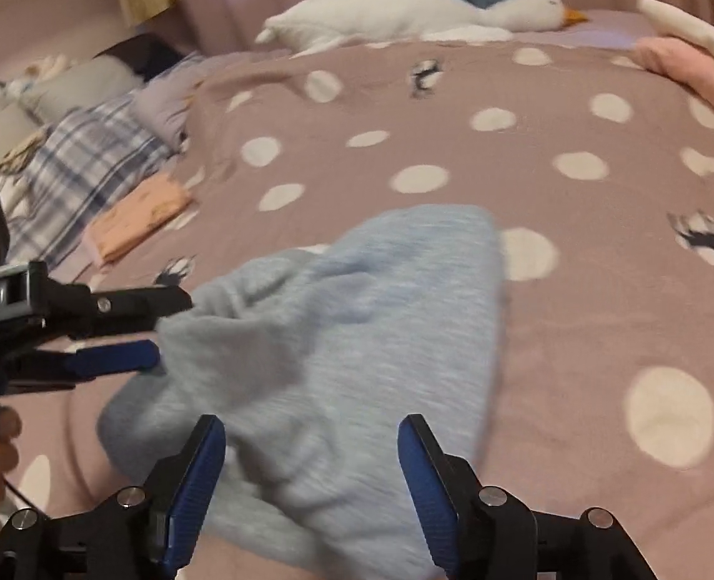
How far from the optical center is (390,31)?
695 mm

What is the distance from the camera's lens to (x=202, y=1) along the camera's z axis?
125.5 centimetres

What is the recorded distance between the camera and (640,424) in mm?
165

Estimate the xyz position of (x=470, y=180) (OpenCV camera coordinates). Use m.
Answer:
(0.130, -0.124, 0.413)

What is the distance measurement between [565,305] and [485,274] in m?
0.07

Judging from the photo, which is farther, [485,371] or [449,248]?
[449,248]

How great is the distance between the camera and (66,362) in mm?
169

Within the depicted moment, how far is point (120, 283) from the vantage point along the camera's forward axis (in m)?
0.48

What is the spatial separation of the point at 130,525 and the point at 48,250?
0.90 metres

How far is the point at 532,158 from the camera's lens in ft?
1.37

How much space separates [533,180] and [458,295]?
0.789 ft

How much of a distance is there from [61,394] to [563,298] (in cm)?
49.1

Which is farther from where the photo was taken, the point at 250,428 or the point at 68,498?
the point at 68,498

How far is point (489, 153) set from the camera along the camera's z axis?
0.45m

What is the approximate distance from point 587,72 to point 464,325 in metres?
0.58

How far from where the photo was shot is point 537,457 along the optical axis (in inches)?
6.84

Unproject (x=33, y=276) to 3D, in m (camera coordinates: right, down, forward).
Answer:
(-0.095, -0.007, 0.085)

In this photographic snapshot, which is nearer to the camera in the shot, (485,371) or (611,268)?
(485,371)

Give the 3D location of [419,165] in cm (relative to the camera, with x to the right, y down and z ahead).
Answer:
(8.2, -16.1, 47.6)

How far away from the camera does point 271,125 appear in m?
0.66

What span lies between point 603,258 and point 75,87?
4.942 ft

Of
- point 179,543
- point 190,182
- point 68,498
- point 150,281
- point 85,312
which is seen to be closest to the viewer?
point 179,543

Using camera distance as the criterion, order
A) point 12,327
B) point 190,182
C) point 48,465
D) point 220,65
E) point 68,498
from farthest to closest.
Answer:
point 220,65 → point 190,182 → point 48,465 → point 68,498 → point 12,327
